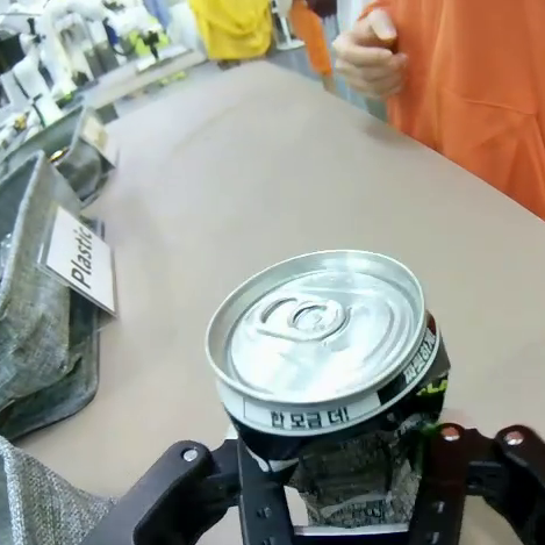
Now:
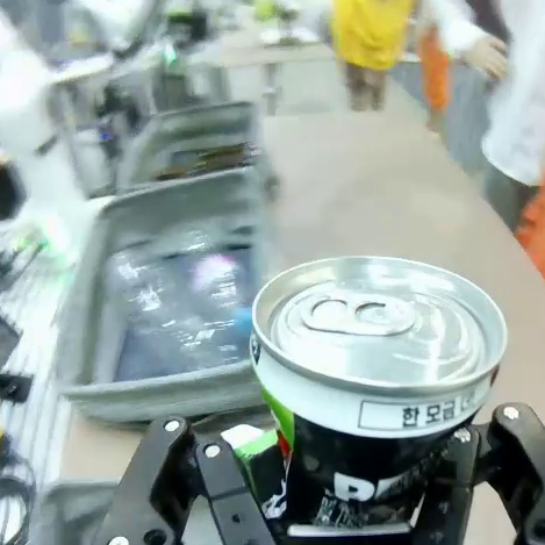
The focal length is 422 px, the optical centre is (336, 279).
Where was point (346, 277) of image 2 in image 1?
moved
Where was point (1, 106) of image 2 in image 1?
out of view
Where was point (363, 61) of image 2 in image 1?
[235, 52]
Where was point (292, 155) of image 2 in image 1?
[130, 137]
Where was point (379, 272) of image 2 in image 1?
moved
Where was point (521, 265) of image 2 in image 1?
[374, 128]
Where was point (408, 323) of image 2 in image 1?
moved
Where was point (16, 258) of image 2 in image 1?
out of view
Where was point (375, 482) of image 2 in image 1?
moved
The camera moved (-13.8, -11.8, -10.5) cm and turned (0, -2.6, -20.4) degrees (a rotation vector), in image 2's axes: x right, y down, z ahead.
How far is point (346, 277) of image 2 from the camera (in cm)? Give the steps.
Same point in image 1: it moved, so can't triangulate
Estimated depth ~ 11.5 cm
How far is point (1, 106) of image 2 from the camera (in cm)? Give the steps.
Same point in image 1: out of view, so can't triangulate
Estimated depth ~ 51.8 cm
